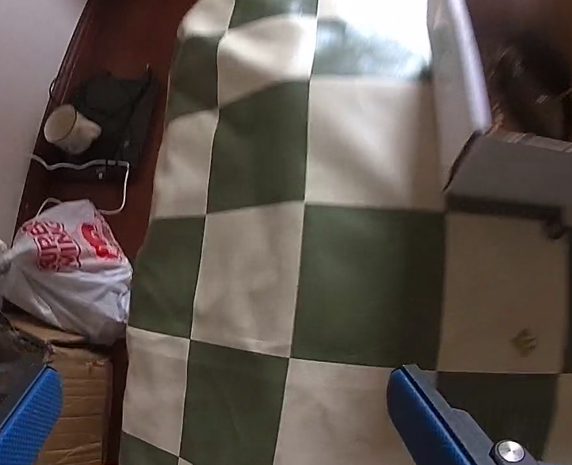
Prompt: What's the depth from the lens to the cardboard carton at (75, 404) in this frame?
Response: 0.55m.

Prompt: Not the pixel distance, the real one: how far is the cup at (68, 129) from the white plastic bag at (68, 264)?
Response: 0.33m.

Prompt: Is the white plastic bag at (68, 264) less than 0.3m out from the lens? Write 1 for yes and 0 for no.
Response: 0

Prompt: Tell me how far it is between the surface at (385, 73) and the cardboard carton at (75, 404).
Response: 0.65m.

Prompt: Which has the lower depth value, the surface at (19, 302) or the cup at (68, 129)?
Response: The surface at (19, 302).

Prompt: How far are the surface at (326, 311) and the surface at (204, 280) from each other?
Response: 0.08m.

